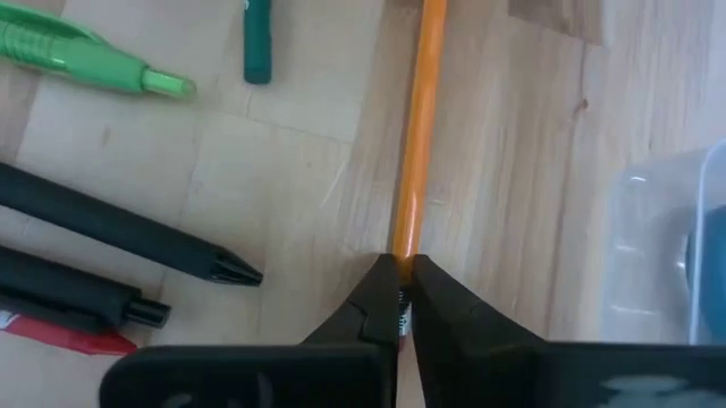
How would the gripper need to translate, in its own coordinates, for its tips to touch the green pen at pixel (79,62)? Use millimetres. 83 left / 57 up / 4 forward
